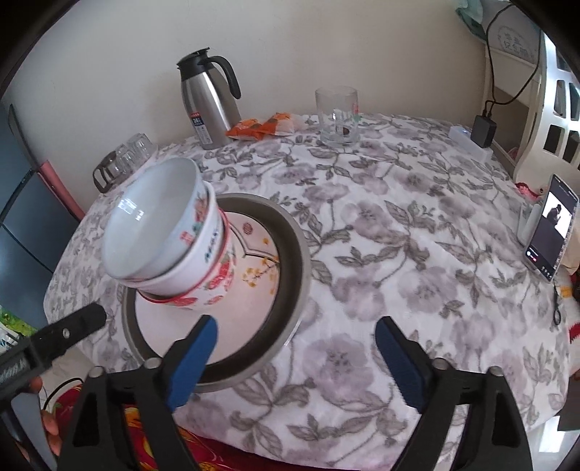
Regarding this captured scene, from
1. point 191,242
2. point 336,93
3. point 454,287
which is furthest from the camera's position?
point 336,93

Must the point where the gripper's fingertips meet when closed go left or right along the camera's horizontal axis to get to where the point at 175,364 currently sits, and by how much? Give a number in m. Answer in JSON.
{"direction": "left", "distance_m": 0.045}

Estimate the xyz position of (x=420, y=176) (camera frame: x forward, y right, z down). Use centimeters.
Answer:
(31.2, 21.0, -13.1)

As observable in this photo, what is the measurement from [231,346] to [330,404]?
0.11 m

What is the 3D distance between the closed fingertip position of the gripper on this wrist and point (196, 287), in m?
0.09

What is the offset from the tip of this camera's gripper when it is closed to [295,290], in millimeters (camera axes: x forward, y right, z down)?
(61, 0, -6)

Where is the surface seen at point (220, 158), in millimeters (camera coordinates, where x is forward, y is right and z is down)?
(456, -167, -222)

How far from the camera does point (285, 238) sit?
224 millimetres

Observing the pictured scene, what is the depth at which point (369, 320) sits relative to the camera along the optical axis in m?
0.21

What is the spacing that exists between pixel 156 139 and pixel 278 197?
67.6cm

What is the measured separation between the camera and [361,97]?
1.541 feet

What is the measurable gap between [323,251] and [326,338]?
0.11 m

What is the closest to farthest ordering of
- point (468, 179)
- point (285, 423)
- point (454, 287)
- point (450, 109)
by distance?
point (285, 423) → point (454, 287) → point (468, 179) → point (450, 109)

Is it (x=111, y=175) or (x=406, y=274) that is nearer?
(x=406, y=274)

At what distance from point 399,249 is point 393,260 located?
0.72 inches

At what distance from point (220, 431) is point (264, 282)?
0.17 metres

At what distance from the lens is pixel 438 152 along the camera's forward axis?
34.8 cm

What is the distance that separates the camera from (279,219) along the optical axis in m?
0.24

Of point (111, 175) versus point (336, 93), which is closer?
point (336, 93)

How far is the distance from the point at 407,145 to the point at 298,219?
0.955 feet

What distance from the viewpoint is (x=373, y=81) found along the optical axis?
1.393 feet

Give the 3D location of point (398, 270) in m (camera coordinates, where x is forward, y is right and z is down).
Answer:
(0.238, 0.120, 0.018)

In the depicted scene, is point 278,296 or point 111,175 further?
point 111,175

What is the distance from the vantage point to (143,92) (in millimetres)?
474

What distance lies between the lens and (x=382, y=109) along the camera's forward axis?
0.48 m

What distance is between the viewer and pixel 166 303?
160 mm

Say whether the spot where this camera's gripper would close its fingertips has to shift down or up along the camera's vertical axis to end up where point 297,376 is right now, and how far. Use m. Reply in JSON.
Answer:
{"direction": "down", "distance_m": 0.083}
